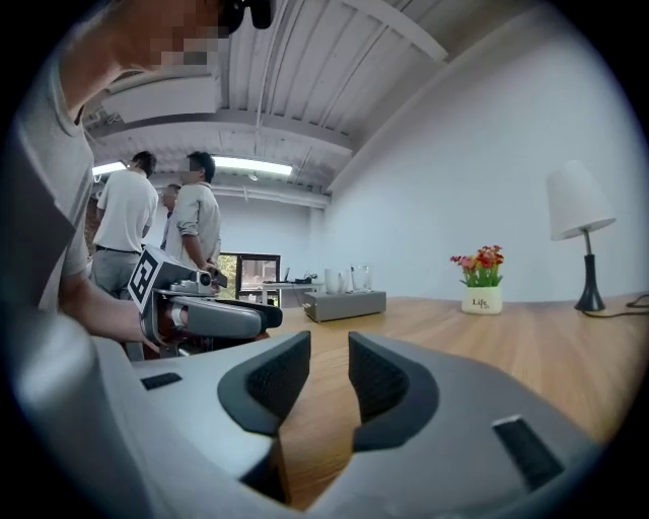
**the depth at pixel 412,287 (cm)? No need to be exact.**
roughly 127 centimeters

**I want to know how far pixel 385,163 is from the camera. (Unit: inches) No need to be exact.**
roughly 63 inches

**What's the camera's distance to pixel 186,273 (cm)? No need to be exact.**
roughly 16 centimeters

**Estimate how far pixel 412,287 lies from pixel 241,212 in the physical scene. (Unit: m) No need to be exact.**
roughly 3.59 meters

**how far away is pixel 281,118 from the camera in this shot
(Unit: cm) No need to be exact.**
roughly 170 centimeters

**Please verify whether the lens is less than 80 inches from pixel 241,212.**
no

